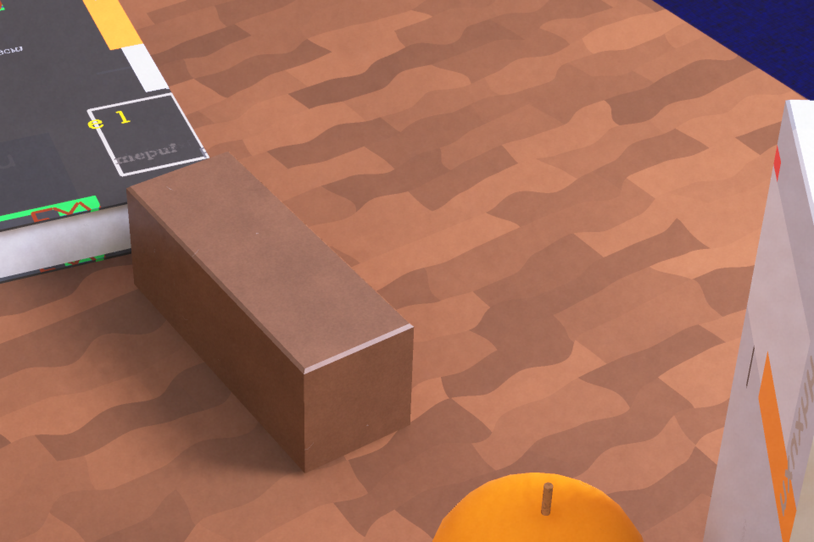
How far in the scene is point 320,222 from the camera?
0.685 metres

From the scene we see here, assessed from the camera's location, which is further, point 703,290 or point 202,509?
point 703,290

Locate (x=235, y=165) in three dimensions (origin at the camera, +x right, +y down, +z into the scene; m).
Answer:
(-0.060, -0.037, 0.636)

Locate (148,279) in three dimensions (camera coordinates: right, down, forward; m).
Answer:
(-0.090, 0.003, 0.638)

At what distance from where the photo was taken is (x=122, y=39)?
0.737 m

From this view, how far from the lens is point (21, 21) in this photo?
0.746 m

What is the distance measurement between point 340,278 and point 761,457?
0.185 metres

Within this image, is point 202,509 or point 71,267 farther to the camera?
point 71,267

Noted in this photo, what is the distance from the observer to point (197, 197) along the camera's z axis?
24.46 inches

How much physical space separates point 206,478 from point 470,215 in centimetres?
16.6

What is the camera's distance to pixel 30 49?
28.73 inches

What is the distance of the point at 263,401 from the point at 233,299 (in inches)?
1.39

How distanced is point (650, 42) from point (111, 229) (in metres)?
0.263

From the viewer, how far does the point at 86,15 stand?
0.751m

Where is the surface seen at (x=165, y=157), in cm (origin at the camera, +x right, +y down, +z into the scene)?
(-8.9, -4.2, 67.4)

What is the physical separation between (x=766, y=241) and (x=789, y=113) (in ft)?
0.120

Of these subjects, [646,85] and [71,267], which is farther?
[646,85]

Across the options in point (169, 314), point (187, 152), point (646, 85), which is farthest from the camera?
point (646, 85)

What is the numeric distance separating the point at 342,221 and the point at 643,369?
0.132 meters

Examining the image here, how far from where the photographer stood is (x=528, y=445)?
595mm

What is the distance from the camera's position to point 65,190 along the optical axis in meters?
0.657

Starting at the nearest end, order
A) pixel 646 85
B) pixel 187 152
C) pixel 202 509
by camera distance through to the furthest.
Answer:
pixel 202 509, pixel 187 152, pixel 646 85

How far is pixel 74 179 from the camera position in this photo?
663 millimetres
